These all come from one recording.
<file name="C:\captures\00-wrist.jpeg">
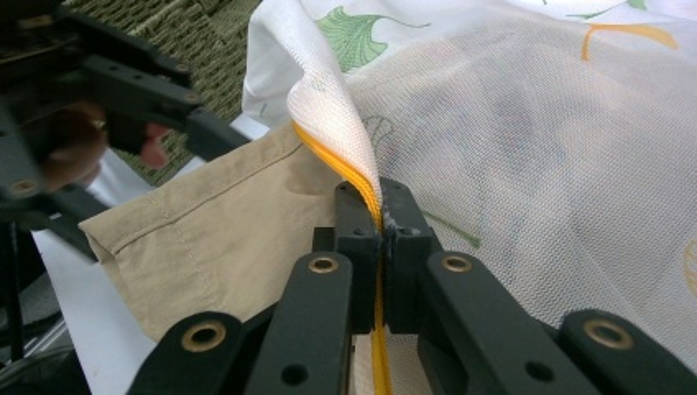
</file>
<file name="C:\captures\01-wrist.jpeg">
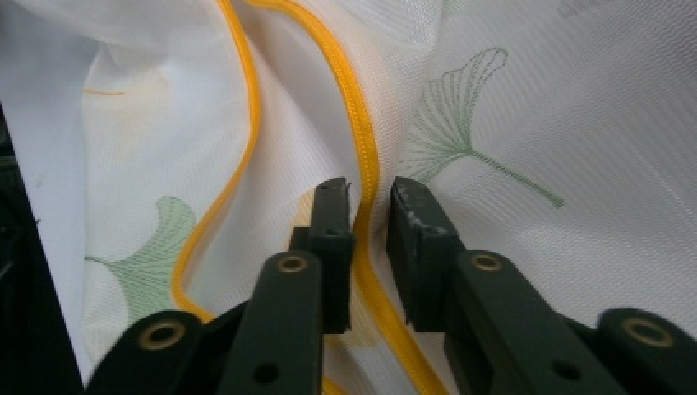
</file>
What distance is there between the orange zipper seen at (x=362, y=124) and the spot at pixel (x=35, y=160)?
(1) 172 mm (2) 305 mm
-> (1)
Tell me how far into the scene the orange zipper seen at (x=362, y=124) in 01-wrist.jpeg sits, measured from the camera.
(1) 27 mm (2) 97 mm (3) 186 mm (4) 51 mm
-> (2)
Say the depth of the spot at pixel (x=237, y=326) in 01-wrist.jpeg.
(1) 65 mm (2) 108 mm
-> (1)
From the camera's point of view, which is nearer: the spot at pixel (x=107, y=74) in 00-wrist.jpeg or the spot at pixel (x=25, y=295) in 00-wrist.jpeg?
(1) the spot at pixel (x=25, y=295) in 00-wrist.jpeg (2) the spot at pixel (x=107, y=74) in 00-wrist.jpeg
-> (2)
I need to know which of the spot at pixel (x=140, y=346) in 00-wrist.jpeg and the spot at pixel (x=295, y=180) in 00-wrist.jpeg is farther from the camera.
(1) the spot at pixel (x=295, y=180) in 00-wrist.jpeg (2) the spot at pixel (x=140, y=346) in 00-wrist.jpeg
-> (2)
